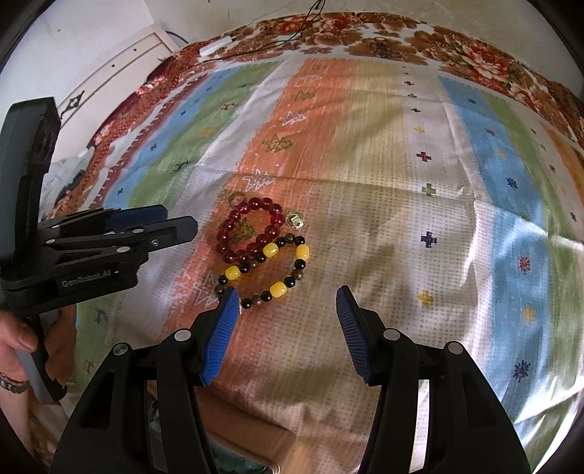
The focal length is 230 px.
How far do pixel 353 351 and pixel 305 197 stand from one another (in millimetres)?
172

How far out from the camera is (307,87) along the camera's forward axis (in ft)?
1.121

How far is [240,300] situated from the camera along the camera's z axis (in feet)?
0.630

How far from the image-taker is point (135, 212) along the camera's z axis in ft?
0.506

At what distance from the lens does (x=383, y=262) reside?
0.594 ft

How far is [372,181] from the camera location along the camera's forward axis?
0.220 m

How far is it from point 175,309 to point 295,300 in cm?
12.1

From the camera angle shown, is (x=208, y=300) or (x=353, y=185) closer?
(x=208, y=300)

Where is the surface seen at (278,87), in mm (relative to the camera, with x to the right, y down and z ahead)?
(-24, -292, 360)

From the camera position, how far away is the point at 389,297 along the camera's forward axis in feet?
0.547

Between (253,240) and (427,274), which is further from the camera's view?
(253,240)

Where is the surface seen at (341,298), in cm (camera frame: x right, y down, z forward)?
(2.6, 3.1, 11.1)

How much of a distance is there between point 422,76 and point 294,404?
0.580 m

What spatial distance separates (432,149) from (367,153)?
0.297 ft

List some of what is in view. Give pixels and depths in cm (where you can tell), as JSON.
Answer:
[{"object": "striped patterned cloth", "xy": [420, 204], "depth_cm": 19.5}, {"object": "red glass-bead bracelet", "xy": [251, 229]}, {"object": "little gold trinket", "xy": [295, 220], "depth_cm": 21.8}]

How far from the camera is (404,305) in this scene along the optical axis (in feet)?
0.525

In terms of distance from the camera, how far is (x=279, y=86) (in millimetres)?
362

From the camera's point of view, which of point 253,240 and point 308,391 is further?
point 253,240
